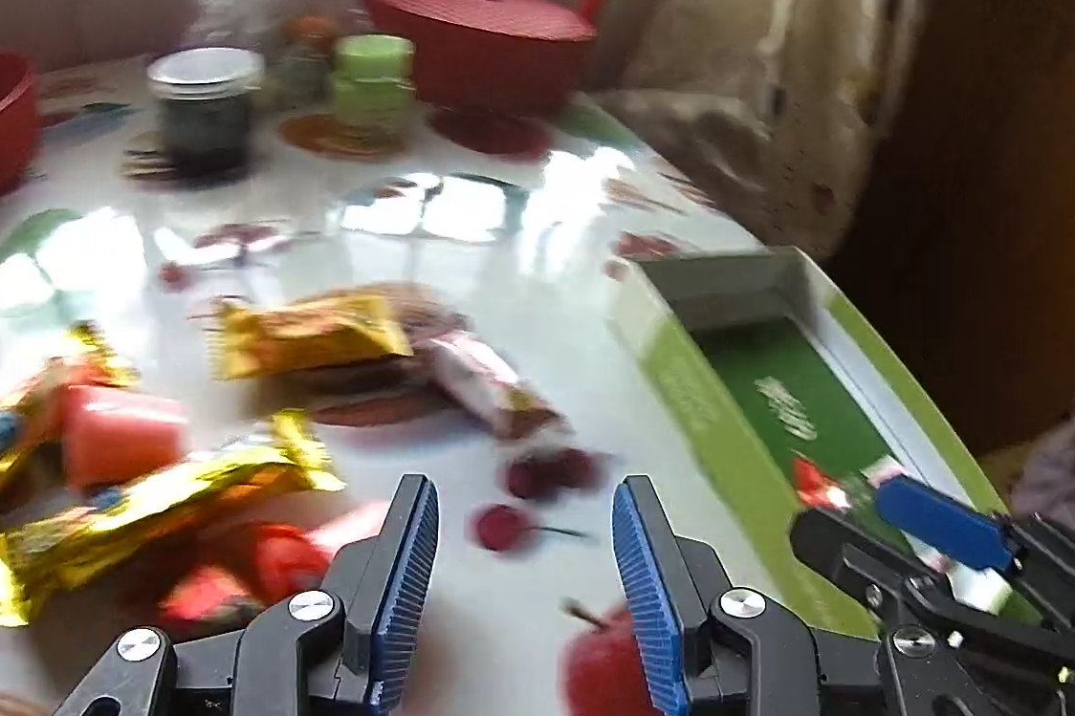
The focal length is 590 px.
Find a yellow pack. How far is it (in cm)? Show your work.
Position in the image: (310, 334)
Opposite edges: (305, 299), (311, 371)
Size in pixels = sqrt((311 - 305)^2 + (371 - 299)^2) = 72 px
True size ≈ 3.0 cm
Depth = focal length * true size / size in pixels = 590 * 3.0 / 72 = 24.6 cm
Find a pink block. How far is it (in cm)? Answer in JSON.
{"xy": [128, 434], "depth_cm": 16.1}
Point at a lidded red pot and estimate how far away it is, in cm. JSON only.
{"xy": [487, 37], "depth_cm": 41.2}
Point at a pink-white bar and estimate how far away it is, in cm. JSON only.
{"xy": [496, 386], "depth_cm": 22.9}
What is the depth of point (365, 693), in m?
0.066
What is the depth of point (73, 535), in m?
0.135
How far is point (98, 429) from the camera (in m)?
0.153
